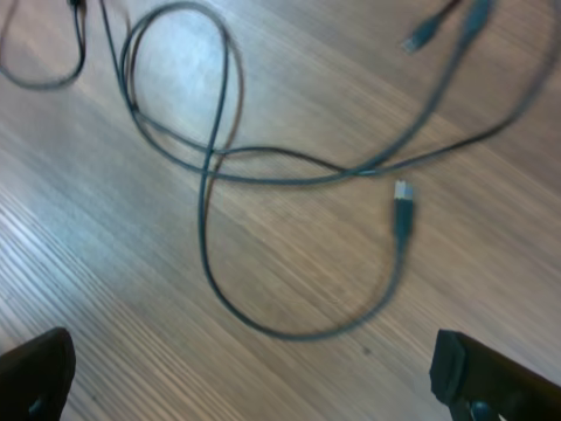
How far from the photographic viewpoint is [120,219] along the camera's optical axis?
32.6cm

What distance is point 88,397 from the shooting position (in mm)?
339

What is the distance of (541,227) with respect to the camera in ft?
0.87

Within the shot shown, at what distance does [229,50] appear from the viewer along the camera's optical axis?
0.993 feet

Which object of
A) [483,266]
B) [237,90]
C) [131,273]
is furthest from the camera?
[131,273]

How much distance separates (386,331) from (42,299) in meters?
0.31

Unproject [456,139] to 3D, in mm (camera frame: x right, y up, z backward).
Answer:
(124, 50, -274)

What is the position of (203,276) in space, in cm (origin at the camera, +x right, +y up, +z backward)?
(-6.4, -5.5, -31.3)

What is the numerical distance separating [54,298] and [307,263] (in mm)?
241

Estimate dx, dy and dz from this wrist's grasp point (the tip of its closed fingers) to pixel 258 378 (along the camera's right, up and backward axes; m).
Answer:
(-0.012, -0.102, -0.212)

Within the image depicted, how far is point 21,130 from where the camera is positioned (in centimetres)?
34.2

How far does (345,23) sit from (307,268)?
18.7 cm

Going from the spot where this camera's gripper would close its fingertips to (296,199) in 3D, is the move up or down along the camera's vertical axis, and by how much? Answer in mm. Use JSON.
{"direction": "up", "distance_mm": 43}

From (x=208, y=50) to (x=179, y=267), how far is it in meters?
0.18

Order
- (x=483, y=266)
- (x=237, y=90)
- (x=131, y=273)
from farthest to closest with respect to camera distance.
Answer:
1. (x=131, y=273)
2. (x=237, y=90)
3. (x=483, y=266)

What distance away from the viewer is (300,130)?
294mm

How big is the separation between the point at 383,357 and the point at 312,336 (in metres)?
0.06

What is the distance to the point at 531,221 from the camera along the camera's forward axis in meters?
0.27

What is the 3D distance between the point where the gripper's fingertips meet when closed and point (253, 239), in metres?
0.21

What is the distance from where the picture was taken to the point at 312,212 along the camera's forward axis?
0.967ft

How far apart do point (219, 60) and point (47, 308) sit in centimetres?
27.6

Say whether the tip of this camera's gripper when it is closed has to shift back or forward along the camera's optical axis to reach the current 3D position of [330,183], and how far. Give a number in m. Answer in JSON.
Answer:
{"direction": "forward", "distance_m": 0.197}

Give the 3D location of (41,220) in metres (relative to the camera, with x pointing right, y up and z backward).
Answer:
(-0.224, -0.009, -0.341)

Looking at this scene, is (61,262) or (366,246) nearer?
(366,246)

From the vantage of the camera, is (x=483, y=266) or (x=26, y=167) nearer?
(x=483, y=266)

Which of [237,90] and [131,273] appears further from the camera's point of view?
[131,273]

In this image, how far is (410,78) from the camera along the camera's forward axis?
10.97 inches
